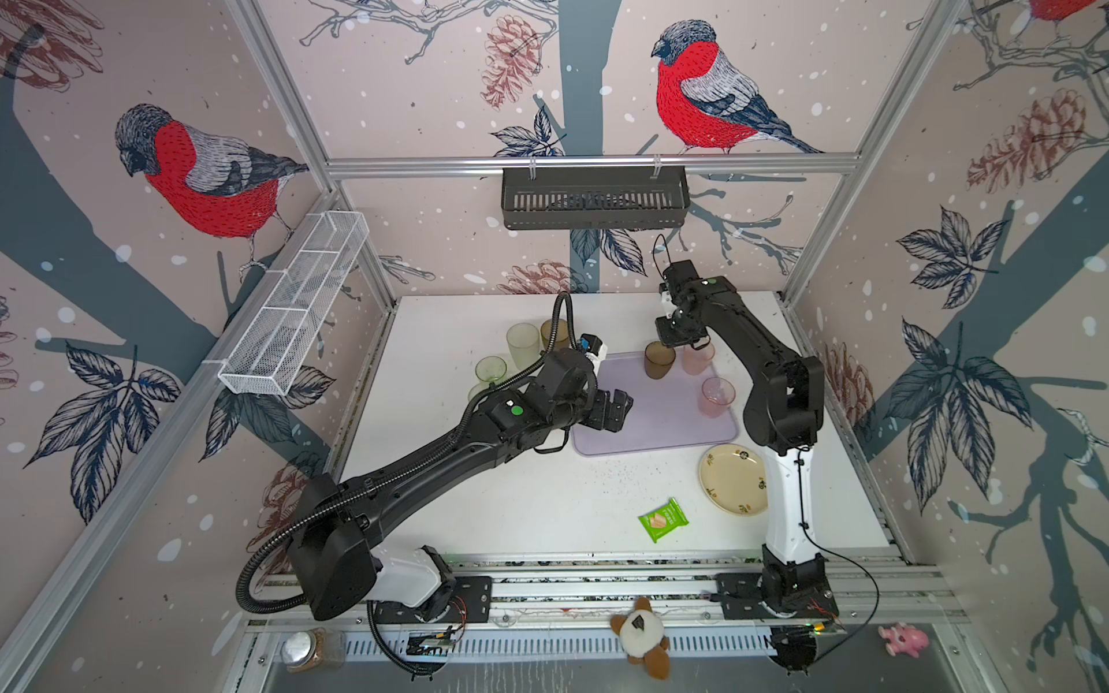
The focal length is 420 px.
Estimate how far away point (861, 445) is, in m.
0.977
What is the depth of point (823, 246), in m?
1.105
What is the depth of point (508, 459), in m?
0.551
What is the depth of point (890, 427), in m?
0.875
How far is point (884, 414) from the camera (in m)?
0.891
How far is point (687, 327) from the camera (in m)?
0.837
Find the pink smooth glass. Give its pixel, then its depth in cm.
(712, 403), 92.2 cm
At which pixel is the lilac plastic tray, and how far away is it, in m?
(666, 413), 0.985 m
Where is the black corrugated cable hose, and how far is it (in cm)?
(542, 359), 58.3 cm
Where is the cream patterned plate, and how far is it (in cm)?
(732, 477), 87.3 cm
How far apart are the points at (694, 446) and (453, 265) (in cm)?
78.9
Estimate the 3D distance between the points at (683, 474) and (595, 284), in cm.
58.9
